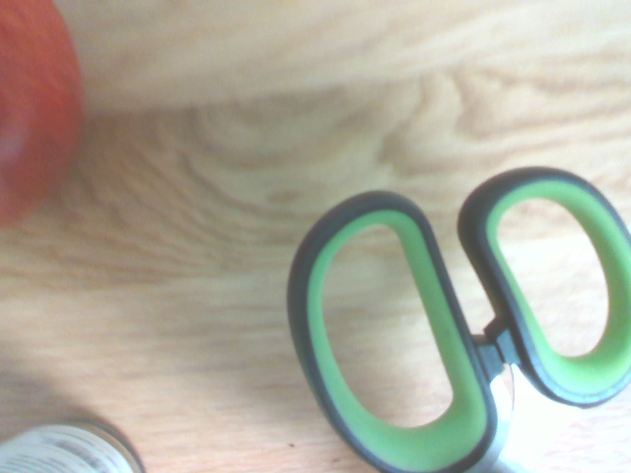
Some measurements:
From the surface at (428,191), how far is the surface at (55,335)? Answer in cm. Round it.
About 12 cm
The surface at (428,191) is how far from the camera? Answer in cm. Round it.
About 19 cm
Tell me how far into the scene the surface at (502,140) sits, measured from the camera. Answer in cm. Round it.
About 18 cm
Need depth of the surface at (315,138) from the camera. Answer in cm. Round it.
About 18 cm
30 cm — is the surface at (55,335) closer than that to the camera? Reply YES or NO.
YES
How far is the surface at (213,29) from where the picture was taken? Answer in cm. Round it.
About 18 cm
